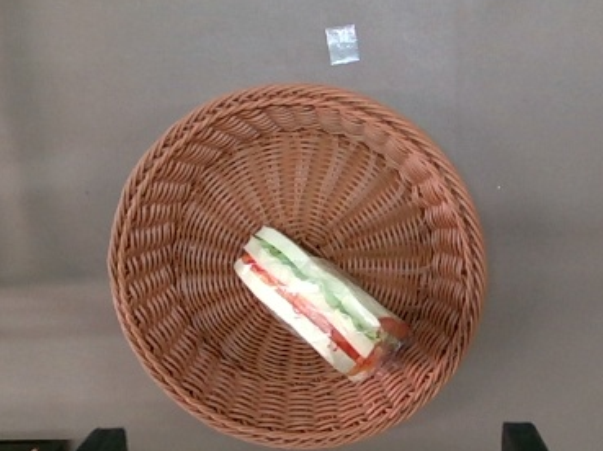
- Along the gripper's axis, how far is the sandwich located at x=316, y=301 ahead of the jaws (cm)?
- approx. 29.1 centimeters
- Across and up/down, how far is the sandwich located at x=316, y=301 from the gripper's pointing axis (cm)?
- 1.7 centimeters to the left and 6.9 centimeters down
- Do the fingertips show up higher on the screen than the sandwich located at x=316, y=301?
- no
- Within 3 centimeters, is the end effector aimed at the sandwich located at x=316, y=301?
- no
